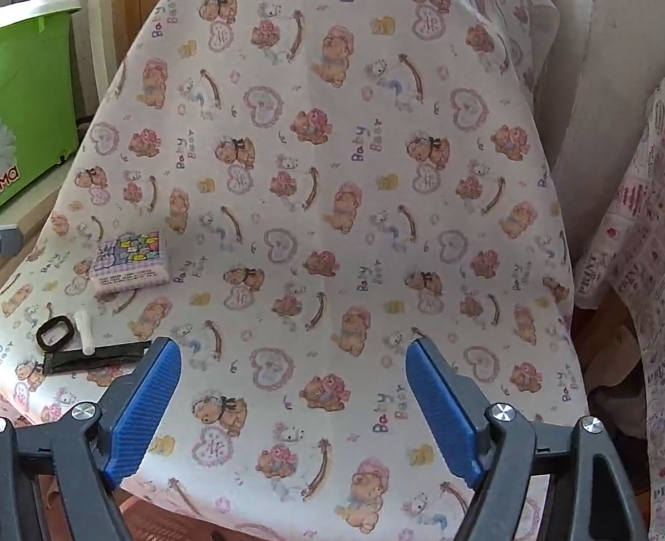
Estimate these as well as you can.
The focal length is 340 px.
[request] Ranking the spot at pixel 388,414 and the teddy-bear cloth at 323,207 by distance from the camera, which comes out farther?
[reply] Probably the teddy-bear cloth at 323,207.
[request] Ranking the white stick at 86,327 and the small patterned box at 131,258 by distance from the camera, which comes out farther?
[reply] Probably the small patterned box.
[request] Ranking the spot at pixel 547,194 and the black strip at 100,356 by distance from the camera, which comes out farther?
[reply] Probably the spot at pixel 547,194.
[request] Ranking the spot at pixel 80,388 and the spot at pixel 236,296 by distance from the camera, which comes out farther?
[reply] Probably the spot at pixel 236,296.
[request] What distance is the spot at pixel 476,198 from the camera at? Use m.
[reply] Somewhere near 0.289 meters.
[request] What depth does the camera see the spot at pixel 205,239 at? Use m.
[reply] 0.328 meters.
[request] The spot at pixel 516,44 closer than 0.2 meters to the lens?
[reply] Nope.
